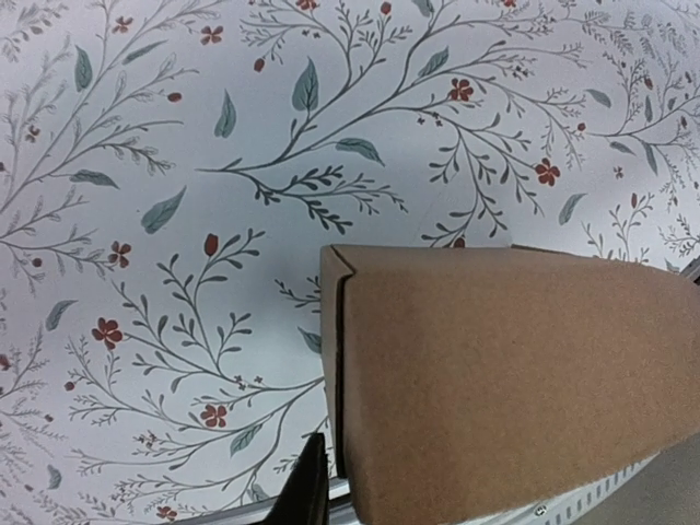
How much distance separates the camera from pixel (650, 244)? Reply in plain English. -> 9 inches.
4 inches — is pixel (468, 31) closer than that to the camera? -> Nope.
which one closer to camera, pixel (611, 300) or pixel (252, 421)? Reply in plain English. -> That's pixel (611, 300).
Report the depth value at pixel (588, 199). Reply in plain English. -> Estimated at 8 inches.
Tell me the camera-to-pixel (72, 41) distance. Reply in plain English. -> Around 6 inches.
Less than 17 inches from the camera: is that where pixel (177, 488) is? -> Yep.
